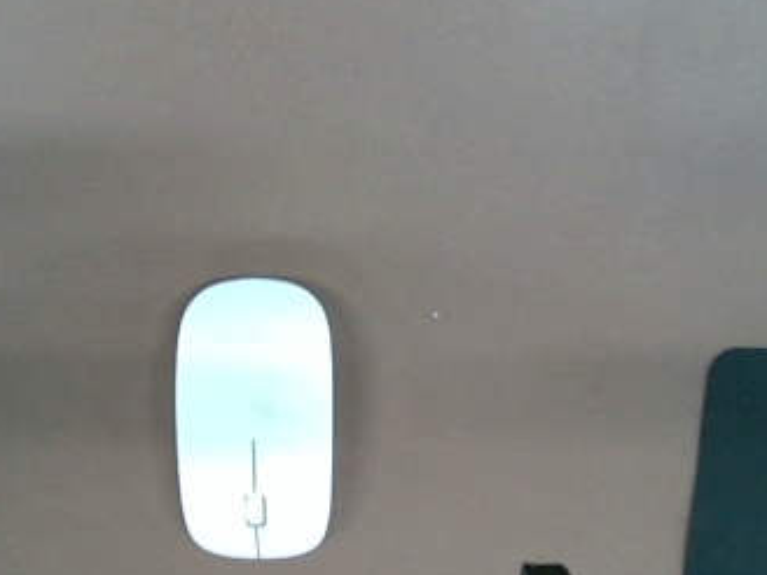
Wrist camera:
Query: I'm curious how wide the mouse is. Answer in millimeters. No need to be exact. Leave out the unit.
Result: 60
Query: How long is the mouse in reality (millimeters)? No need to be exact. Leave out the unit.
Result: 111
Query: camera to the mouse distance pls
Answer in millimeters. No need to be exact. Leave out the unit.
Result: 338
